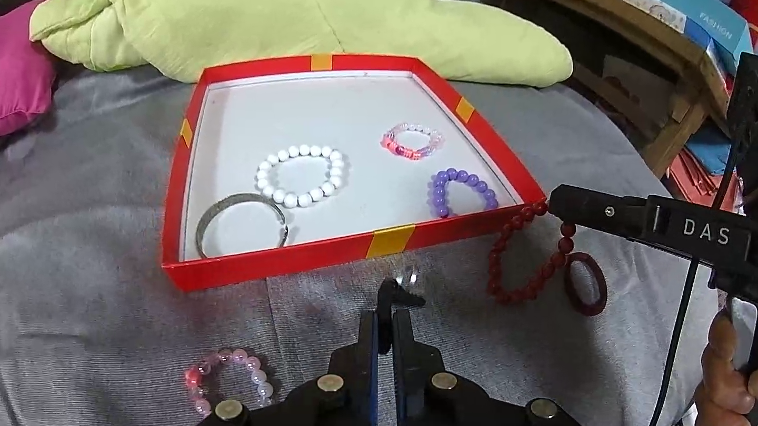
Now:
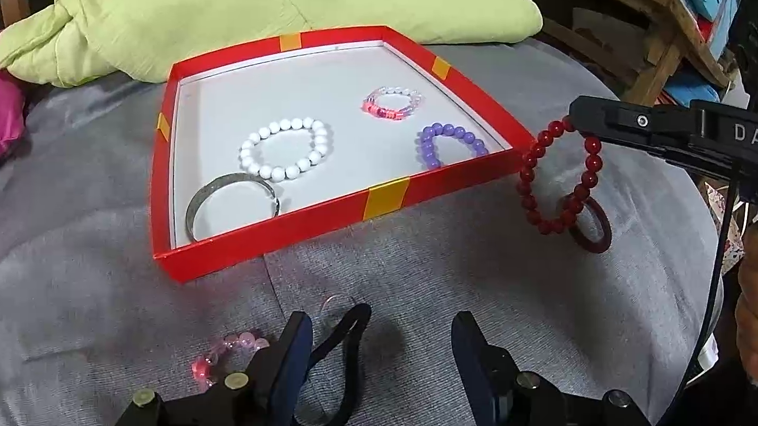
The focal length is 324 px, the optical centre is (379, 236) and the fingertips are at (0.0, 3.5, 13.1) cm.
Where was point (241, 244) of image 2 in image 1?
[246, 267]
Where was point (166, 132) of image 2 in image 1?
[188, 138]
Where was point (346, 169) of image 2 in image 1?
[356, 204]
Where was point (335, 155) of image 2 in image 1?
[348, 189]
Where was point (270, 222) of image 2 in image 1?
[276, 251]
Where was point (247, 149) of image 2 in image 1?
[264, 170]
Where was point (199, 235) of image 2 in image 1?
[207, 249]
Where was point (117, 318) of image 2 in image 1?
[118, 313]
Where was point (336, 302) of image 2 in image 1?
[328, 335]
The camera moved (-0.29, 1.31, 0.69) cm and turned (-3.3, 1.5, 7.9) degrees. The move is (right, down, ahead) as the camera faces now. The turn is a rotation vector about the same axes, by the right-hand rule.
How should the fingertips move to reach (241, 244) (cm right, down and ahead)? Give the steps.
Same point in image 1: (246, 267)
Lens distortion: too large to triangulate
Estimated depth ~ 16.1 cm
Right of the camera ~ -7.3 cm
Down from the camera ~ 0.4 cm
Offset = (right, down, depth) - fingertips = (-7.3, 0.4, 16.1) - (0.0, 3.5, 13.1) = (-7.3, -3.1, 3.0) cm
Would closing now pinch that exact spot? no
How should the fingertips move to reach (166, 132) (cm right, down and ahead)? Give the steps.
Same point in image 1: (188, 138)
Lens distortion: too large to triangulate
Estimated depth ~ 21.3 cm
Right of the camera ~ -17.4 cm
Down from the camera ~ -8.6 cm
Offset = (right, down, depth) - fingertips = (-17.4, -8.6, 21.3) - (0.0, 3.5, 13.1) = (-17.4, -12.1, 8.2) cm
Would closing now pinch that exact spot? no
